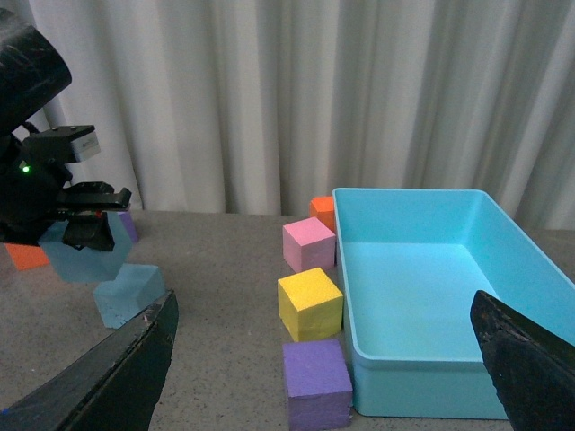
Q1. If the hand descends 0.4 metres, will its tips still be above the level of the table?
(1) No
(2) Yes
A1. 1

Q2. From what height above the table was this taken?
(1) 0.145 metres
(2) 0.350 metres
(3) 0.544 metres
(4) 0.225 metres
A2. 2

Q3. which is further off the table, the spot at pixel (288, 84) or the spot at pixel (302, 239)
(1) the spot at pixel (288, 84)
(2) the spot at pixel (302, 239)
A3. 1

